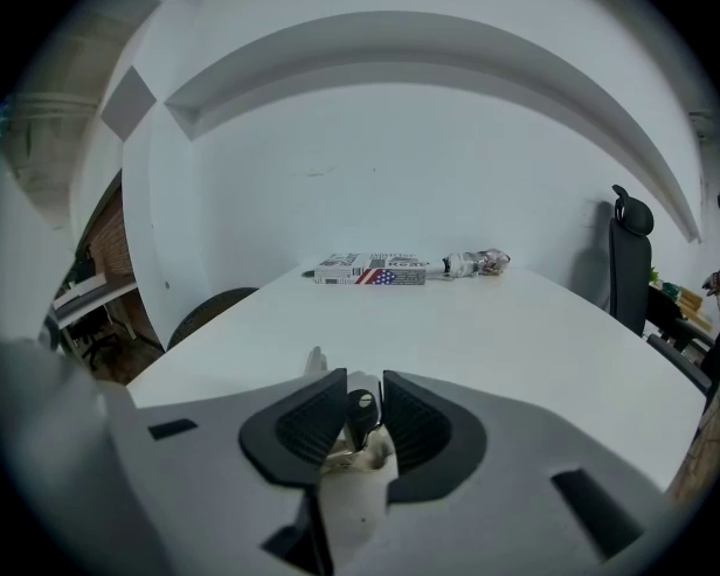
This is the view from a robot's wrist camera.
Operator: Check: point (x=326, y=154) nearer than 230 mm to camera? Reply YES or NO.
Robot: NO
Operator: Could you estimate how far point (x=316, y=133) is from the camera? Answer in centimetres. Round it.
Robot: 42 cm
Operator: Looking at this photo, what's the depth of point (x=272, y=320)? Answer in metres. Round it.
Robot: 0.27 m
